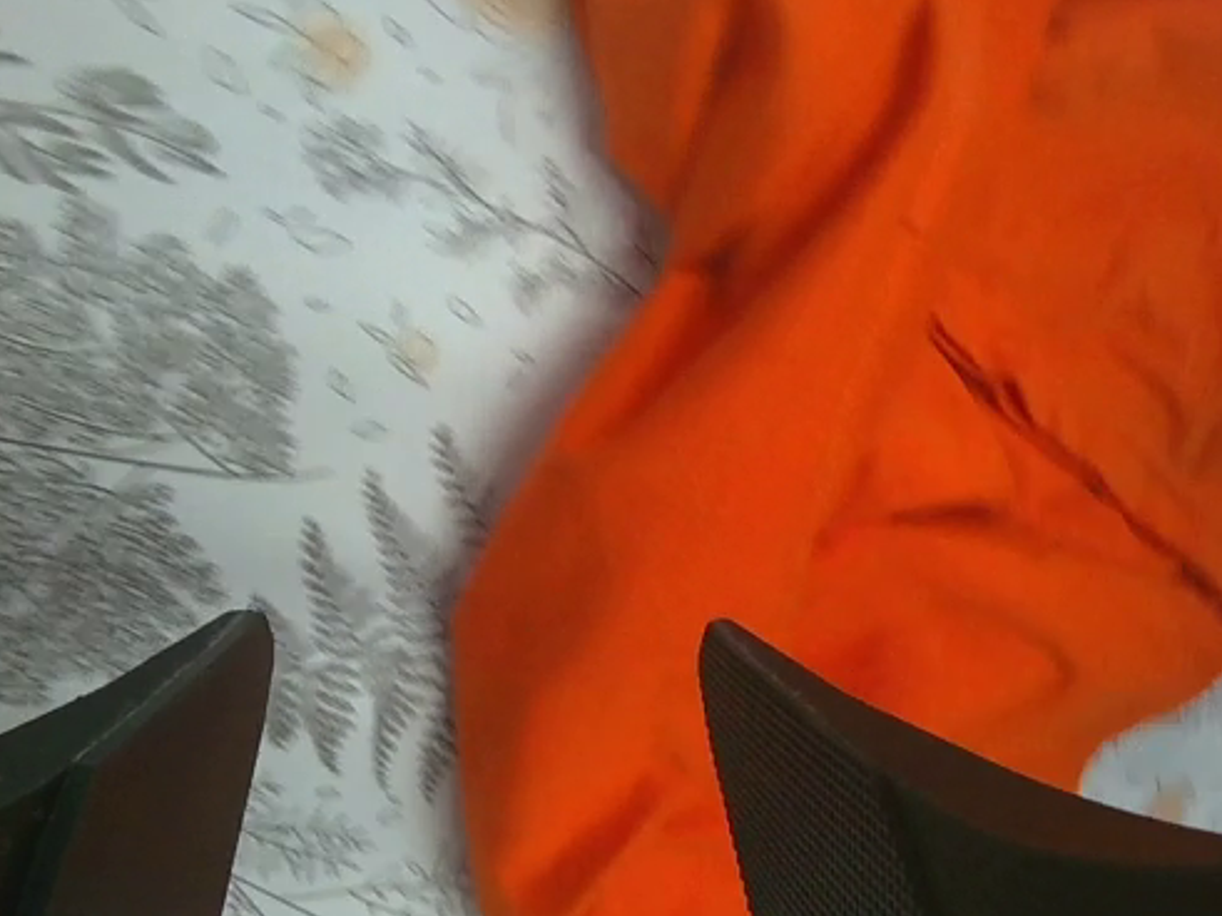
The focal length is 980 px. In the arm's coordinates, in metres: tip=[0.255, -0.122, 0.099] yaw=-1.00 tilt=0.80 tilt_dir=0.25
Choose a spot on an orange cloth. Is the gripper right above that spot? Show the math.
Orange cloth: at (944, 411)
Spot straight below the gripper: (371, 553)
Error right in the image ≈ 0.135 m
Error up in the image ≈ 0.033 m
Image right, in the arm's axes = (cos(yaw), sin(yaw)) = (cos(-1.00), sin(-1.00)) = (0.540, -0.841)
Image up, in the arm's axes = (-sin(yaw), cos(yaw)) = (0.841, 0.540)
Move = error right × image right + error up × image up = 0.135 × (0.540, -0.841) + 0.033 × (0.841, 0.540) = (0.101, -0.096) m
Goal = tip + move = (0.255, -0.122) + (0.101, -0.096) = (0.356, -0.218) m
Distance to move = √(0.101² + (-0.096)²) = 0.139 m
Lined up (within 0.02 m)? 0.139 ≥ 0.02, so no
